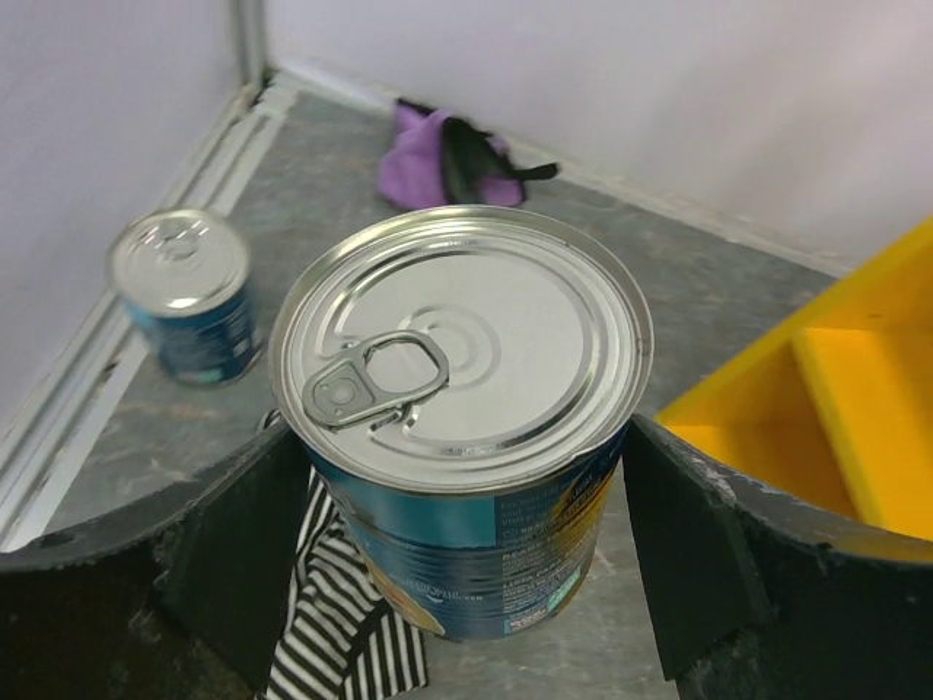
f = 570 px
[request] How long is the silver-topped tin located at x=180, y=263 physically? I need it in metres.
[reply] 0.125 m
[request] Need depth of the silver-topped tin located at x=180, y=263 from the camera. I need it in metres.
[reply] 0.366 m
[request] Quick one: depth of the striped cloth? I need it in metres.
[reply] 0.355 m
